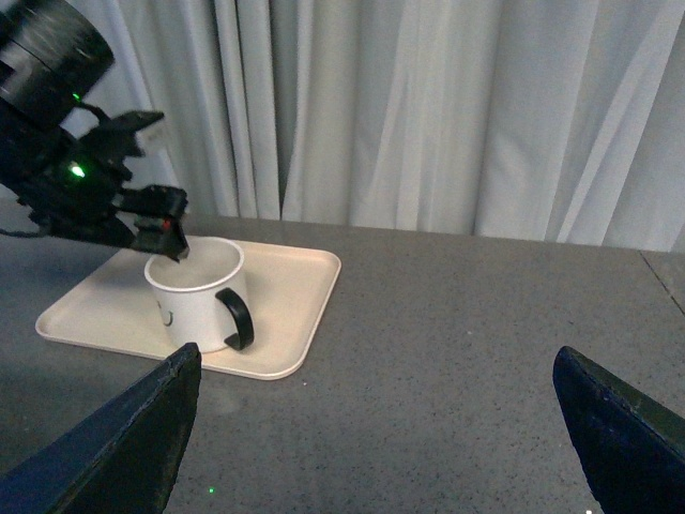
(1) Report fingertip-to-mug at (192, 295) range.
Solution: 31.6 centimeters
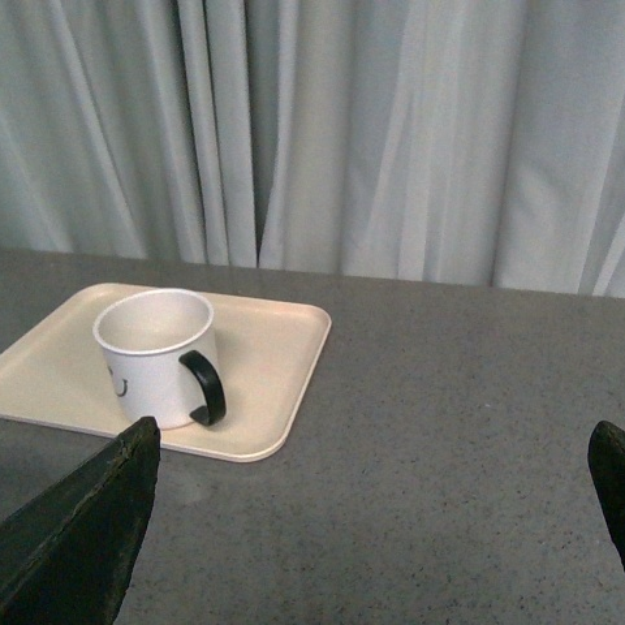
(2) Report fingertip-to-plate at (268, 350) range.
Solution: 43.3 centimeters
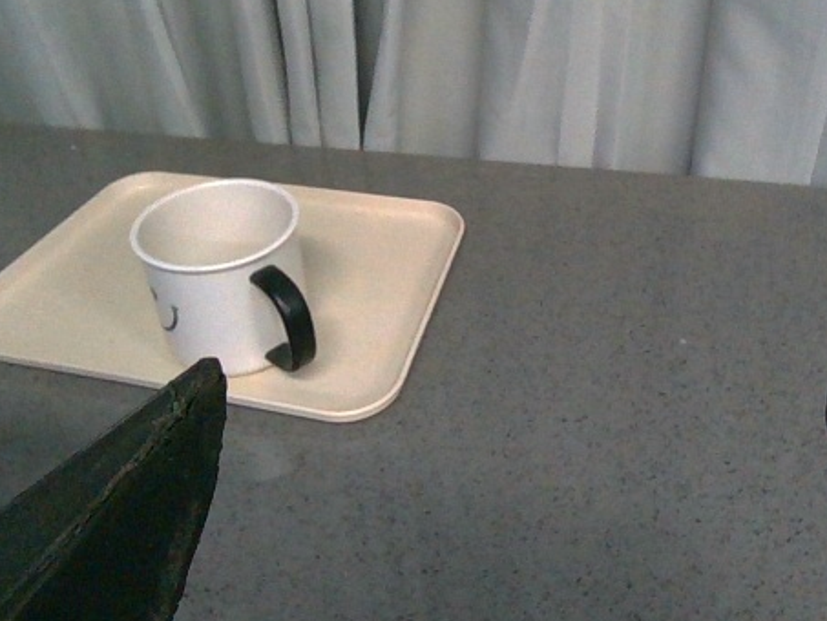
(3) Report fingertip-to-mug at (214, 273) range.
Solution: 31.4 centimeters
